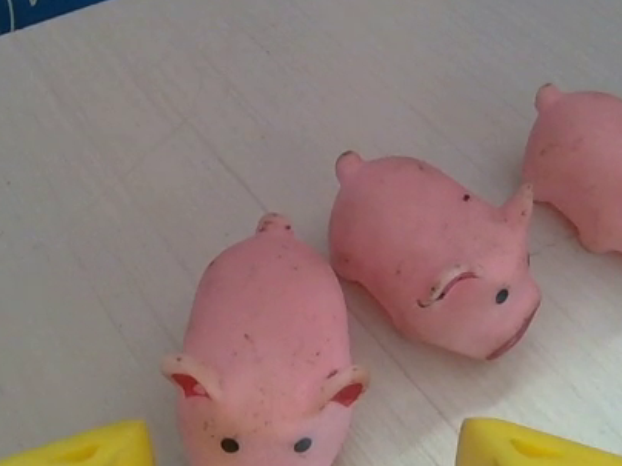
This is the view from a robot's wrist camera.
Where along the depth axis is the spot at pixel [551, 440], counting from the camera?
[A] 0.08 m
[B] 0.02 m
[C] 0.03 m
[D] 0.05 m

A

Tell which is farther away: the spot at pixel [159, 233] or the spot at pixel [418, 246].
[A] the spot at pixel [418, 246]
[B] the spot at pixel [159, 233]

B

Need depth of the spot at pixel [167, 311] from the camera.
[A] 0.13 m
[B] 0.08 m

A

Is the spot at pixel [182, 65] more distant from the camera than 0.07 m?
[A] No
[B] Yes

B

